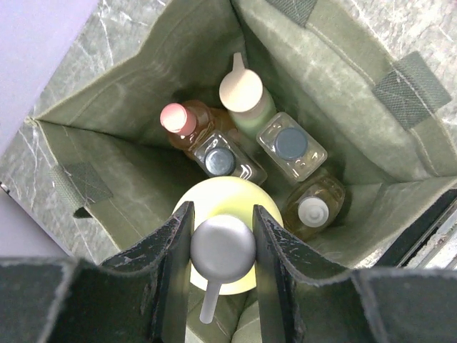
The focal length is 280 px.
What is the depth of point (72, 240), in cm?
56.0
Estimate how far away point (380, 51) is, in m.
0.18
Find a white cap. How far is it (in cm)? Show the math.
Pixel: (312, 209)
Edges: (298, 212), (328, 212)
Span in the image = 328 - 298 = 30 px
Actual span ≈ 2.9 cm
Depth = focal length * actual span / span in the image = 280 * 2.9 / 30 = 27.1 cm
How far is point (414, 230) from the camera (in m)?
0.43
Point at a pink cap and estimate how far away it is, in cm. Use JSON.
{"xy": [175, 118], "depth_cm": 29.5}
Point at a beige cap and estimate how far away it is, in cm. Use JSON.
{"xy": [240, 88], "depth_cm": 30.2}
